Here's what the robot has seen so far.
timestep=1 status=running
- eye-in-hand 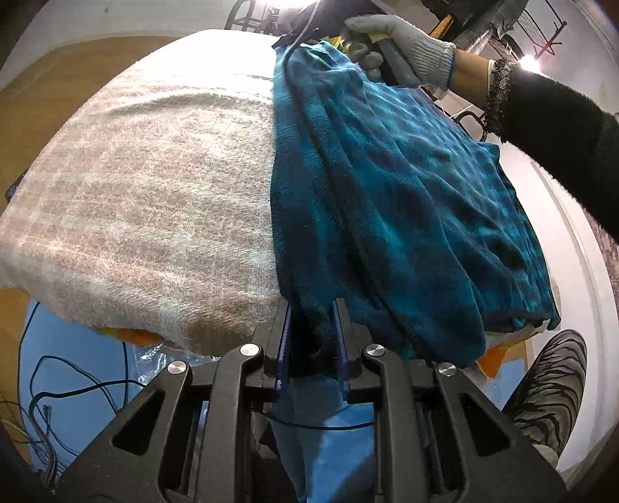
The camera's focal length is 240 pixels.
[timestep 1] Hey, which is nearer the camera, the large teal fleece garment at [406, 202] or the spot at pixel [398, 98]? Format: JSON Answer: {"value": "large teal fleece garment at [406, 202]"}
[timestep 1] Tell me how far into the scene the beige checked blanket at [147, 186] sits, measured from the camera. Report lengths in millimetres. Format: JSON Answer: {"value_mm": 135}
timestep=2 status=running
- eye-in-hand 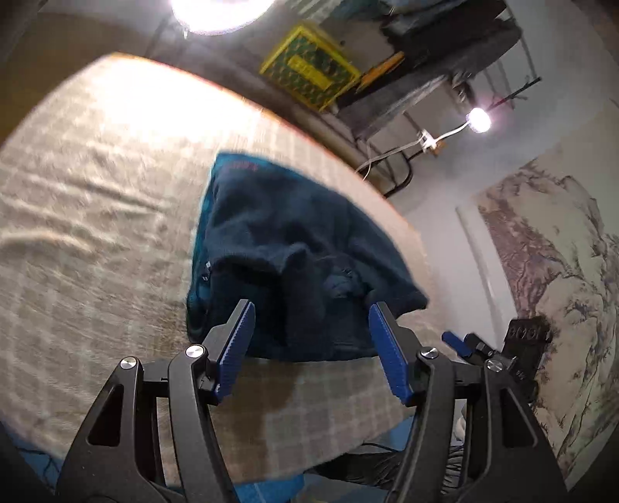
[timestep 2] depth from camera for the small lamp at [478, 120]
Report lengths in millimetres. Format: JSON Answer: {"value_mm": 788}
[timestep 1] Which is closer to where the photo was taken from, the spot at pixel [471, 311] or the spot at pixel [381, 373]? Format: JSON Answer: {"value": "spot at pixel [381, 373]"}
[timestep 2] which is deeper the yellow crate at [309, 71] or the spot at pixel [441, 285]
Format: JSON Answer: {"value": "spot at pixel [441, 285]"}
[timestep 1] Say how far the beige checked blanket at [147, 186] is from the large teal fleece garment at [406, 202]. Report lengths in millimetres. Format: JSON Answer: {"value_mm": 200}
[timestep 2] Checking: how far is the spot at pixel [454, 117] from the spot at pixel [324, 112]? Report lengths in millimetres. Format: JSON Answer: {"value_mm": 931}
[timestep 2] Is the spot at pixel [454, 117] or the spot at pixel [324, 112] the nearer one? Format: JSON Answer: {"value": "spot at pixel [324, 112]"}
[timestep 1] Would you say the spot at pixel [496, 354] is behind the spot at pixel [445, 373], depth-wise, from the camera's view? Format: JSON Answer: {"value": true}
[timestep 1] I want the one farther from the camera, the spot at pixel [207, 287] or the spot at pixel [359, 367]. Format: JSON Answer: {"value": "spot at pixel [207, 287]"}
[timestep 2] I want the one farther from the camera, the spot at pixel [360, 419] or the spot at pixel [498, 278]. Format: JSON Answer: {"value": "spot at pixel [498, 278]"}
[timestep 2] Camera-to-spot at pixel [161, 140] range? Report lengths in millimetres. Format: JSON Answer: {"value_mm": 287}
